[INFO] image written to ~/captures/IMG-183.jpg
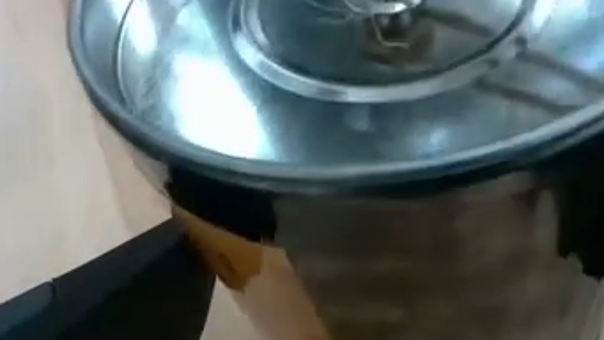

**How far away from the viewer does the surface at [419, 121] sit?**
70 mm

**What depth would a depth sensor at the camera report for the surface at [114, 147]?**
191 mm

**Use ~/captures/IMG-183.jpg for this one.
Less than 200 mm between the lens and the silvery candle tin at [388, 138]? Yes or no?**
yes

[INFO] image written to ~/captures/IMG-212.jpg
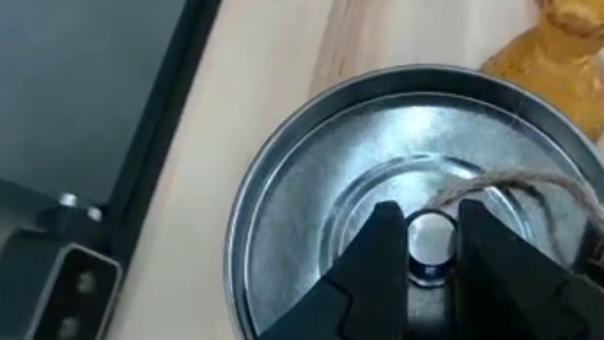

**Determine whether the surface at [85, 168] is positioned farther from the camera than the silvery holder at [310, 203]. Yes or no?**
yes

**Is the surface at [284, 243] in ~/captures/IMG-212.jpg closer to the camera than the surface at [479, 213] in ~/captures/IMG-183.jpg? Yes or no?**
no

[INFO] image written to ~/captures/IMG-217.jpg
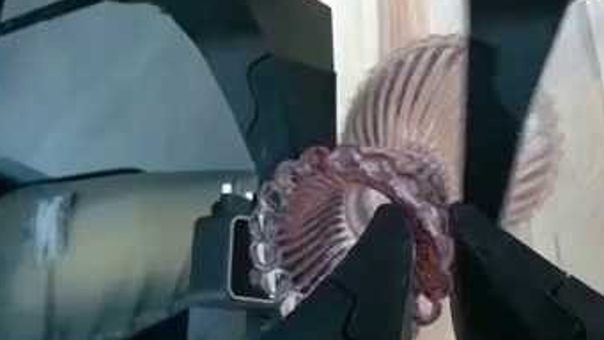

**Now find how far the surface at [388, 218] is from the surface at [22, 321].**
644 mm

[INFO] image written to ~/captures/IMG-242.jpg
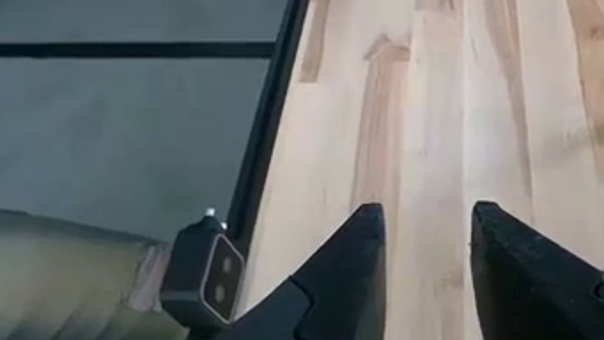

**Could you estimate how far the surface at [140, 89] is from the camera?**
1717 mm

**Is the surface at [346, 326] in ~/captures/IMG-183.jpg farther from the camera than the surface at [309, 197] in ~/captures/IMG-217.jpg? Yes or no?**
no

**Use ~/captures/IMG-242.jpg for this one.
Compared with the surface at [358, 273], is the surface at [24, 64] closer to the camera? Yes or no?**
no

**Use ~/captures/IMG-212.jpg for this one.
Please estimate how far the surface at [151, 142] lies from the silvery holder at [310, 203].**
204 mm

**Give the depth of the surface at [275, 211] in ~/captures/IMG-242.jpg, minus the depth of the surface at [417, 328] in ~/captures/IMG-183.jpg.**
333 mm

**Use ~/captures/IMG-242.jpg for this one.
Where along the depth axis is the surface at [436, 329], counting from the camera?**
341 mm

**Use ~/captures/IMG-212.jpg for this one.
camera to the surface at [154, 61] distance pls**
1335 mm

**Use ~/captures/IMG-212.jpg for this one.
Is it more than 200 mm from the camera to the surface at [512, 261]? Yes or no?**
no

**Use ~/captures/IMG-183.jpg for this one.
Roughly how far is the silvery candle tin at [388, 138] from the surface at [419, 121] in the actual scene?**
5 mm

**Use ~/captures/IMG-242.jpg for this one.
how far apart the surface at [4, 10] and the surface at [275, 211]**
1989 mm

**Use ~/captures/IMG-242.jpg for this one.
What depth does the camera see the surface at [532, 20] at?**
467 mm

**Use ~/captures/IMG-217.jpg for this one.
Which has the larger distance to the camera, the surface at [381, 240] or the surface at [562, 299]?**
the surface at [381, 240]

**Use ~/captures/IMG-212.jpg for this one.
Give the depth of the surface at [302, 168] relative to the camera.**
121 mm

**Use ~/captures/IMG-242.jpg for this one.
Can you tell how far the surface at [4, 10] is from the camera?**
2051 mm

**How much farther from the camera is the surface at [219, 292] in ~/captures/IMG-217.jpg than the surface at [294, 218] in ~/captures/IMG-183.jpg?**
238 mm

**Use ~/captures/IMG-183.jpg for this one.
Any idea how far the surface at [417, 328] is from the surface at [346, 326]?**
10 mm

